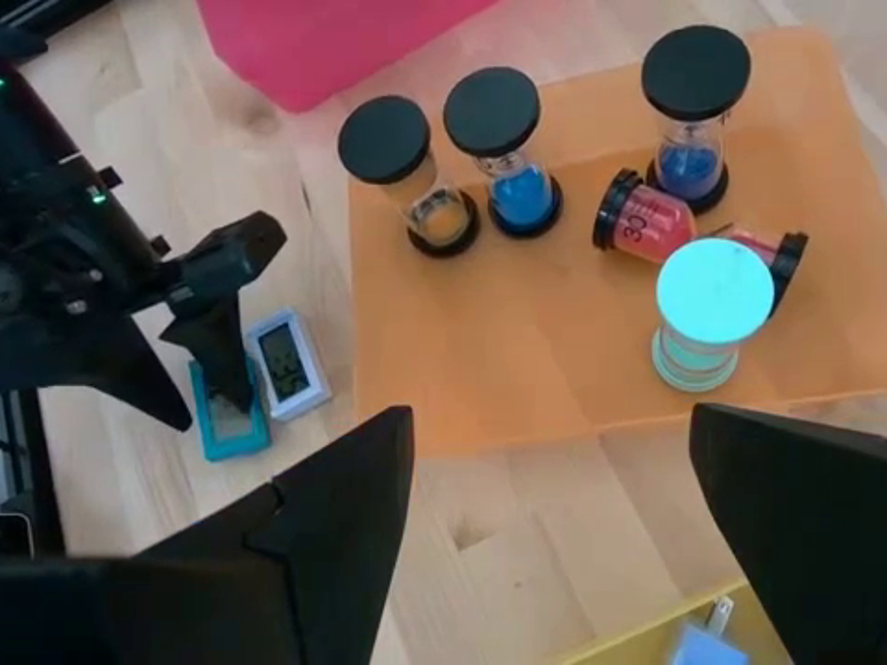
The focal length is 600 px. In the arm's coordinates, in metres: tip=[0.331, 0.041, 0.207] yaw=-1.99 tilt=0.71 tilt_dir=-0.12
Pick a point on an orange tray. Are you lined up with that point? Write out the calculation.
Orange tray: pixel (503, 331)
Going straight down, the gripper lands at: (625, 490)
Gap right in the picture ~ -0.065 m
Gap up in the picture ~ 0.092 m
Picture right, in the arm's axes = (cos(yaw), sin(yaw)) = (cos(-1.99), sin(-1.99)) = (-0.407, -0.913)
Picture up, in the arm's axes = (-sin(yaw), cos(yaw)) = (0.913, -0.407)
Move = gap right * picture right + gap up * picture up = -0.065 * (-0.407, -0.913) + 0.092 * (0.913, -0.407) = (0.110, 0.022) m
Goal = tip + move = (0.331, 0.041) + (0.110, 0.022) = (0.441, 0.063) m
Length of the move = sqrt(0.110**2 + 0.022**2) = 0.112 m
Lined up (within 0.02 m)? 0.112 >= 0.02, so no
